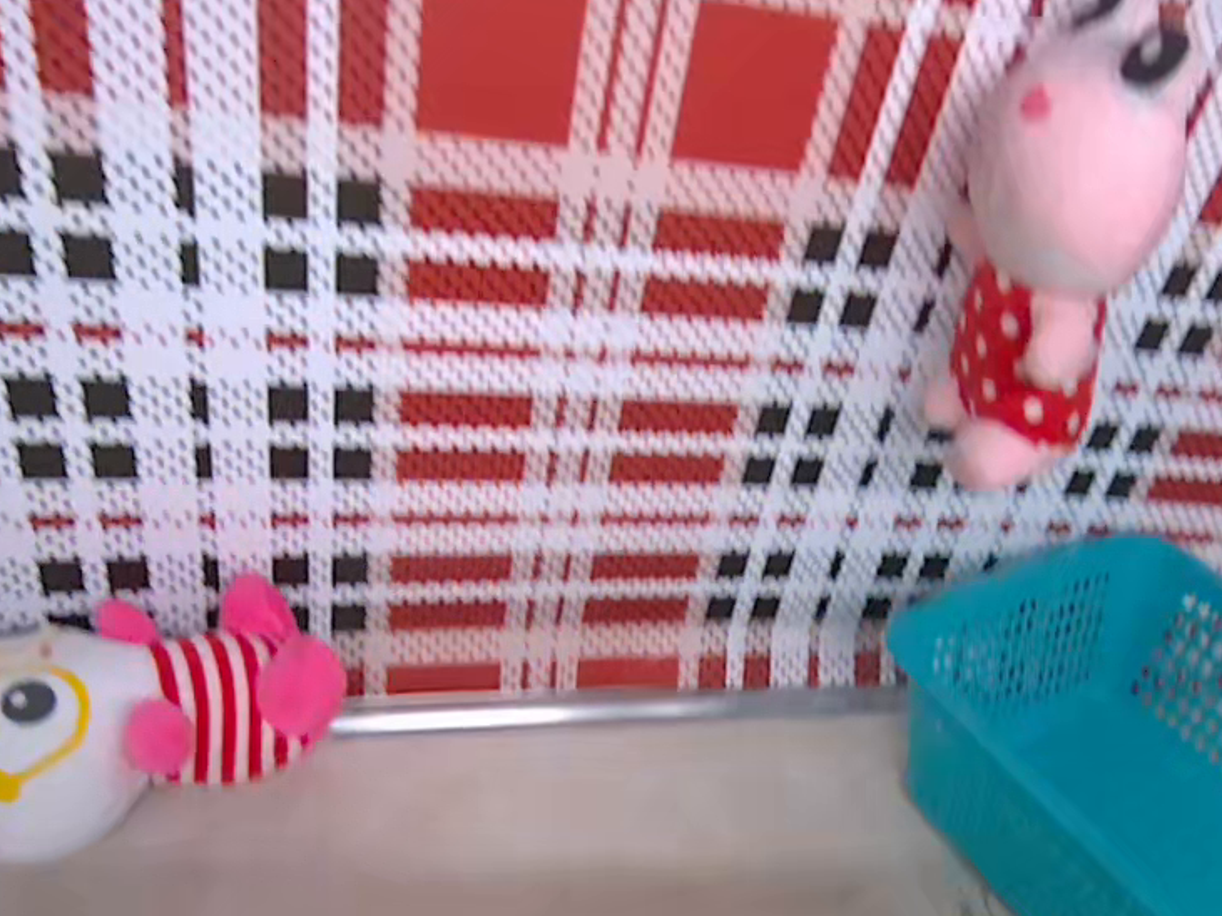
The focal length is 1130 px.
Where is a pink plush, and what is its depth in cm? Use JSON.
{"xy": [1084, 122], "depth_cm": 45.5}
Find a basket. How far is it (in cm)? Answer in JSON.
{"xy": [1196, 798], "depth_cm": 70.5}
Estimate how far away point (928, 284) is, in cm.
60.5
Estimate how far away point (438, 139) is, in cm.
49.1
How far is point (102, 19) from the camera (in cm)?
42.9
